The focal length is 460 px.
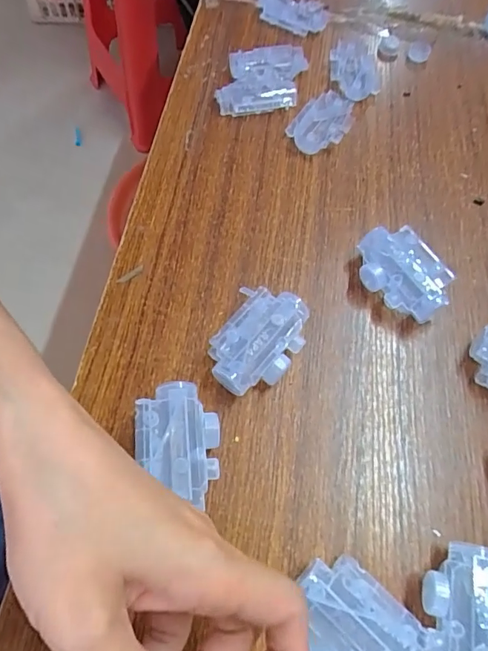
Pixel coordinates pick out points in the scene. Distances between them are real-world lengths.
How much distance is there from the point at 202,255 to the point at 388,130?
200 mm

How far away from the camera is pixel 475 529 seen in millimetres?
262

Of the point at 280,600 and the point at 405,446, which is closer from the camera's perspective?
the point at 280,600

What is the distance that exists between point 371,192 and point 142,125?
1016mm

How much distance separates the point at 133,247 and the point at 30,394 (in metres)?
0.178

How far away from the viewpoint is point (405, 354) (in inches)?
12.12

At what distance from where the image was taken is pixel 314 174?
14.61 inches

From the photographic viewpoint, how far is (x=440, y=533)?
26.0 cm

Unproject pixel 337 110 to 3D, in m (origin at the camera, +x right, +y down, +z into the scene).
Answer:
(0.080, -0.182, 0.392)

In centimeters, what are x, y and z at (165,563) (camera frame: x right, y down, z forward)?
(-2.7, 8.1, 15.6)

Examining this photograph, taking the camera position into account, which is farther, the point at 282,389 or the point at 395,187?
the point at 395,187

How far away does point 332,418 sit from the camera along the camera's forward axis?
286 mm

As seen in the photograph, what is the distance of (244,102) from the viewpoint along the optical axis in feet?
1.252

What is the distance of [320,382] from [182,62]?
31.3 cm

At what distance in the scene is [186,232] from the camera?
33.9 cm

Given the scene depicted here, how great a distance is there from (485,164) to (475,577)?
1.024ft

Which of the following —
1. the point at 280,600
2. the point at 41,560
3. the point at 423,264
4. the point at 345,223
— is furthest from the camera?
the point at 345,223

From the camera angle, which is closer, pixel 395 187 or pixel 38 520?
pixel 38 520

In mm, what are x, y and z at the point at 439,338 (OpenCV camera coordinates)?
(133, 9, 314)

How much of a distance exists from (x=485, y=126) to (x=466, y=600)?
37.0 centimetres

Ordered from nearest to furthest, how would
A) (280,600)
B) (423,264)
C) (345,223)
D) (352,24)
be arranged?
(280,600), (423,264), (345,223), (352,24)

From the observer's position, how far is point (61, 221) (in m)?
1.172

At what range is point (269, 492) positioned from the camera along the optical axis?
26.5cm
